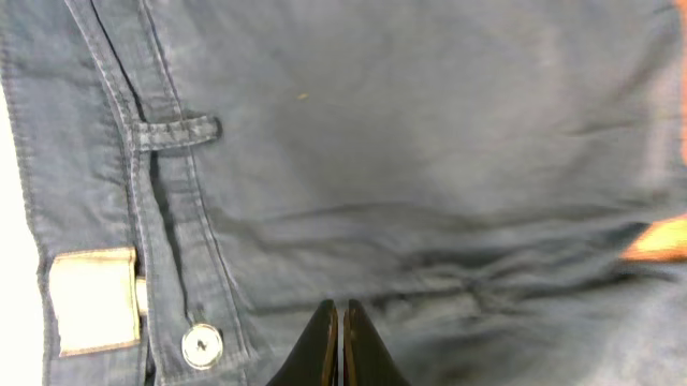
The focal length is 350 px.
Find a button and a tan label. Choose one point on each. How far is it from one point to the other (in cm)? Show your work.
Button: pixel (201, 343), depth ≈ 16.4 cm
Tan label: pixel (93, 300), depth ≈ 15.0 cm
Offset in the image plane ≈ 4.8 cm
Depth offset = 16.4 - 15.0 = 1.4 cm
Distance = √(offset in the image plane² + depth offset²) = √(4.8² + 1.4²) = 5.0 cm
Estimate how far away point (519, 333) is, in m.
0.24
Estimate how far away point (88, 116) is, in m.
0.15
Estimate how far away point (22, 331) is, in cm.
14.2
